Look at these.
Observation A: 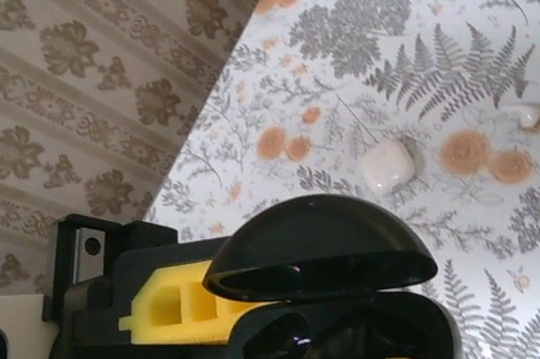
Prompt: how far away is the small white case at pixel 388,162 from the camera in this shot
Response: 43.9 centimeters

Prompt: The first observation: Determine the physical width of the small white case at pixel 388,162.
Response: 4.6 centimeters

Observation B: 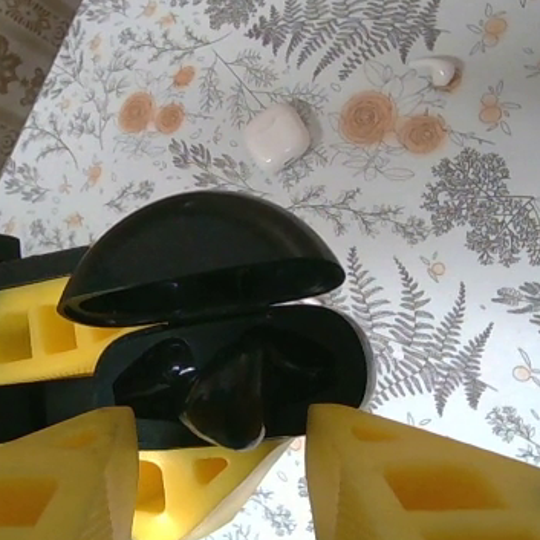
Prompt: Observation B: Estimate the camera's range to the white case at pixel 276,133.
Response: 43.2 centimeters

